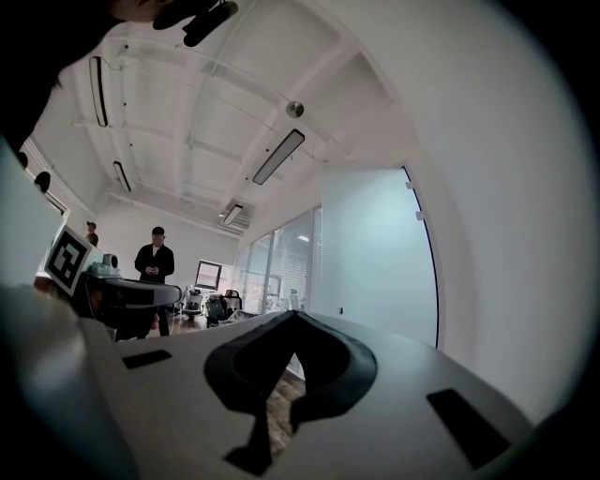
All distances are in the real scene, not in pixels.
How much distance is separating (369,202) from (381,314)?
846 millimetres

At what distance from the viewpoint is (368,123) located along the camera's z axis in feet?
5.464

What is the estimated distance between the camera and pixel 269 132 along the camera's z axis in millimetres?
2126

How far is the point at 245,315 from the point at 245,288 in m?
2.215

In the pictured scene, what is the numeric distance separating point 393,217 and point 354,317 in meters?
0.818

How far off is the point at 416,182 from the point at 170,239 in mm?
5891

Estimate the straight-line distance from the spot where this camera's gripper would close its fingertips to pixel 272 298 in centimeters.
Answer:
254.1

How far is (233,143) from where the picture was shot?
236.0 centimetres

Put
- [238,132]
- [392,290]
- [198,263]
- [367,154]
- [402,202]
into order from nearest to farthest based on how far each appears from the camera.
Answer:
1. [392,290]
2. [402,202]
3. [367,154]
4. [238,132]
5. [198,263]

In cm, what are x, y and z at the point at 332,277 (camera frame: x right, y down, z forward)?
(21.3, 24.2, 87.4)

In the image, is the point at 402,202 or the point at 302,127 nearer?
the point at 402,202

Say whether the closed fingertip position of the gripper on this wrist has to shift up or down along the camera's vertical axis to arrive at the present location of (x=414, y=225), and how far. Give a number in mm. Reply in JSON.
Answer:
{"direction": "up", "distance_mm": 167}

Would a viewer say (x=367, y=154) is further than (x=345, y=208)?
Yes

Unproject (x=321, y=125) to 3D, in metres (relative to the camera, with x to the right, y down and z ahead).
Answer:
(0.390, -2.005, 2.085)

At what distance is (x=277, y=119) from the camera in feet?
6.484

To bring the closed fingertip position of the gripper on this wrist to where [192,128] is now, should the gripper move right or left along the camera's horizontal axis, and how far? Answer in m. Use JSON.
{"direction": "left", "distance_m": 1.923}

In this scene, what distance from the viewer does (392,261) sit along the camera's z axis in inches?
35.76

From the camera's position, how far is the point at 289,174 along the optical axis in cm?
320.0

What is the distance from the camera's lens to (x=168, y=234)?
3626 mm

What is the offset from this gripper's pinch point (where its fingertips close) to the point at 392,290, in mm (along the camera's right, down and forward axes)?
(650, 299, 737)

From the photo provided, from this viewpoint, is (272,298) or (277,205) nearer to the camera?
(272,298)

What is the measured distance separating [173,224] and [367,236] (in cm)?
543.1

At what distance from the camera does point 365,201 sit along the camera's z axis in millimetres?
1081

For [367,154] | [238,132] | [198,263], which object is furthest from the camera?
[198,263]

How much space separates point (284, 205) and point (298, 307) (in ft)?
6.634

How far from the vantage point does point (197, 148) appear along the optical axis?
7.573 ft

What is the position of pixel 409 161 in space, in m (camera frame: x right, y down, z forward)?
(1.141, -0.801, 1.140)
